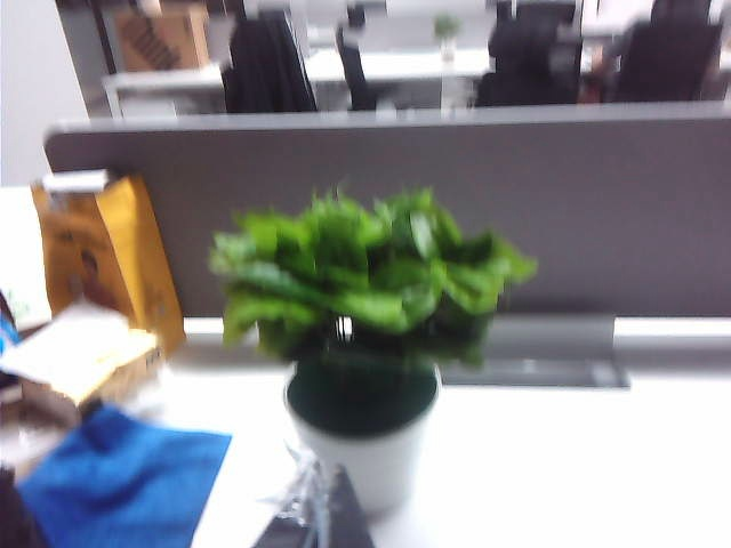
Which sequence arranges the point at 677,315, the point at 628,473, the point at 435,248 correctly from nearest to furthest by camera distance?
1. the point at 435,248
2. the point at 628,473
3. the point at 677,315

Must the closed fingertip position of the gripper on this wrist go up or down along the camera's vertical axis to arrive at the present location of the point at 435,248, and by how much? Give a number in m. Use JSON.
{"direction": "up", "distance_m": 0.060}

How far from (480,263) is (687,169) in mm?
409

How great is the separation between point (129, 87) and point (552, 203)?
335.2 cm

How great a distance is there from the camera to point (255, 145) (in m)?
0.669

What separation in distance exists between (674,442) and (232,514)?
50.1 cm

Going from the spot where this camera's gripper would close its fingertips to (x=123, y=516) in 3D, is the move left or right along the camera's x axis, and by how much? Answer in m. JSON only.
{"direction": "left", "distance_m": 0.250}

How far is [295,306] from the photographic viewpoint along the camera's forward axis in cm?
37.0

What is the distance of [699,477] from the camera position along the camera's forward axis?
1.826 feet

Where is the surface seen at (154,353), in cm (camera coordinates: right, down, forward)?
(-28.6, 10.1, 67.6)

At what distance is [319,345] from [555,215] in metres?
0.417

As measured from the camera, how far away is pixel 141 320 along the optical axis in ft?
2.388

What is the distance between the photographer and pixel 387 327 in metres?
0.347

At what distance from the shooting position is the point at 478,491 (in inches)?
21.92

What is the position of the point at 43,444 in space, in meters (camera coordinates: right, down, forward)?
(-0.390, 0.199, 0.612)

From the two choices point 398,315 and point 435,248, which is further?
point 435,248

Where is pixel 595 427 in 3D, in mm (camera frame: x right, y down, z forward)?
(265, 183, 627)

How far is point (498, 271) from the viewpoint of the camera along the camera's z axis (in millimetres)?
399

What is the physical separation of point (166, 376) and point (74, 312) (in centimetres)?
15.0

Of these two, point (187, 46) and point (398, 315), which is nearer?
point (398, 315)

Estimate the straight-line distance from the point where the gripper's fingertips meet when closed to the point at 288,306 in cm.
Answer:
28.0

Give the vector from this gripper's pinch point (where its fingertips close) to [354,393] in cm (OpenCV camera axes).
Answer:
(-1.1, 8.0, 42.0)

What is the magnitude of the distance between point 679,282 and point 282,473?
0.598m

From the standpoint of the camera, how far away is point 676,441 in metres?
0.603

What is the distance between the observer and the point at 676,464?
57.3 centimetres

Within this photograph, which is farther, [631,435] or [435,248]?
[631,435]

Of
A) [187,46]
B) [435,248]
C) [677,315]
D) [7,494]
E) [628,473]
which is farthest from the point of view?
[187,46]
